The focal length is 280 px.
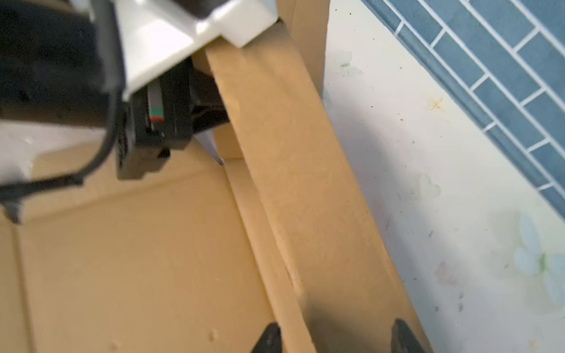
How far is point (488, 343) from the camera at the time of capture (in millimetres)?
284

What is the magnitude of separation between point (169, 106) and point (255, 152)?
0.060 meters

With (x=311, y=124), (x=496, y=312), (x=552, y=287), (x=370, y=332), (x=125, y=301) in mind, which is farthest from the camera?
(x=552, y=287)

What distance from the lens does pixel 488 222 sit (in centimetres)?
33.9

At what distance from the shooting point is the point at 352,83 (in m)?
0.383

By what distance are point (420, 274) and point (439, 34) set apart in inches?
13.50

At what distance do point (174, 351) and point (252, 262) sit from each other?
8.7cm

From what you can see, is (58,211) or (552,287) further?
(552,287)

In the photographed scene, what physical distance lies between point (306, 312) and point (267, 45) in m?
0.120

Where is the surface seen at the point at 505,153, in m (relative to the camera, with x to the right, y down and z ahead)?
(0.371, -0.036, 0.413)

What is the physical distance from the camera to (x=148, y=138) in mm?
157

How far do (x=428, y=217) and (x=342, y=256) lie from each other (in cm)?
25.6

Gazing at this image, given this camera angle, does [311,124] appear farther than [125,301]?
No

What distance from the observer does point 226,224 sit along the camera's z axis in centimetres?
29.1

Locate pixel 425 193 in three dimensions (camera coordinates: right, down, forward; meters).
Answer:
(0.185, 0.021, 0.339)

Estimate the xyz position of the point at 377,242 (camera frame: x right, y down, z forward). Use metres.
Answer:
(0.046, 0.029, 0.128)

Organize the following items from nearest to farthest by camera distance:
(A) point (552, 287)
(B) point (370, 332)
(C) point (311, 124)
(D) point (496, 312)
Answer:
(B) point (370, 332) → (C) point (311, 124) → (D) point (496, 312) → (A) point (552, 287)

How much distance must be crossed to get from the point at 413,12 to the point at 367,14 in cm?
7.4

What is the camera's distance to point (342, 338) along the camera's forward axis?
0.379 ft

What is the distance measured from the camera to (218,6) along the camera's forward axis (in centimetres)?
12.3

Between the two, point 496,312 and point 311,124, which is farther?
point 496,312

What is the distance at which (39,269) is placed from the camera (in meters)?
0.260

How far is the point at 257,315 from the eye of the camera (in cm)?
26.6
